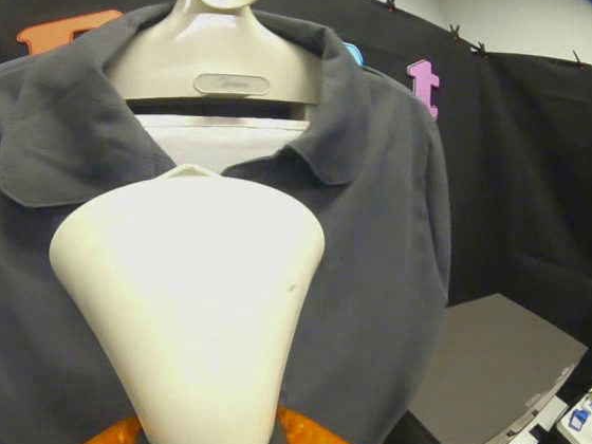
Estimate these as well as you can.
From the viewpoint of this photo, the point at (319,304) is 282 mm away.
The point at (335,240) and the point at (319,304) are 63 mm apart.
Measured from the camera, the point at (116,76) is 200 mm away.
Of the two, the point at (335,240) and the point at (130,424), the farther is the point at (335,240).
